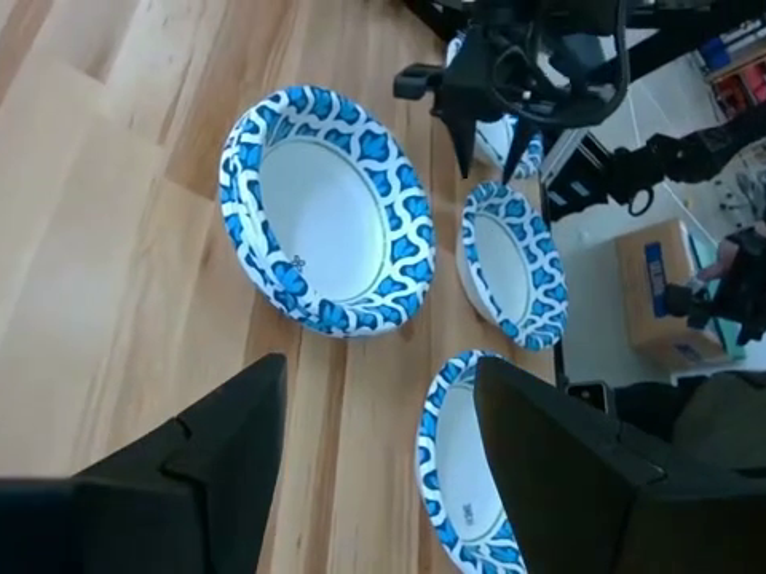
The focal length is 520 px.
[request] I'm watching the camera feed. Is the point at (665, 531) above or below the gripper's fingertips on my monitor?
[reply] Below.
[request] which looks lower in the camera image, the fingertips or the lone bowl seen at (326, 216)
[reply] The fingertips.
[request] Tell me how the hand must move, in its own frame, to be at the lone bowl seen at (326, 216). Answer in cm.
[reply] 2.5cm to the left, 3.0cm down, 32.0cm forward.
